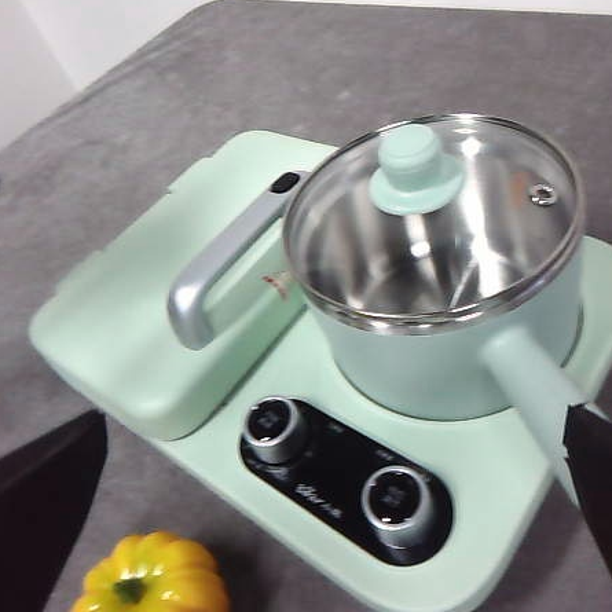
> How far sideways must you move the gripper to be aligned with the lid near <438, 220> in inches?
right by 2.0 inches
> Advance the TCP 15 inches along its approach direction: would it remain short of the lid near <438, 220>? True or false?
false
> How far is the yellow pumpkin near <160, 571> laterally from where the fingertips are in inches?
left by 3.7 inches
